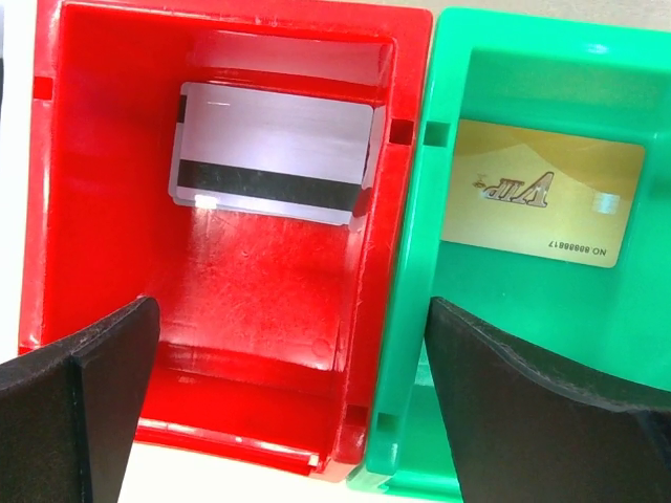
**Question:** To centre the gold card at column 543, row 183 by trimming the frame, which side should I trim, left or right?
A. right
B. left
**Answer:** B

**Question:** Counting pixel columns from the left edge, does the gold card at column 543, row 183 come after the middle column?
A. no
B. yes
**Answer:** B

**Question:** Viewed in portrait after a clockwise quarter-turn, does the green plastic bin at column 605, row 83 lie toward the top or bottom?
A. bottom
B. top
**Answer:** A

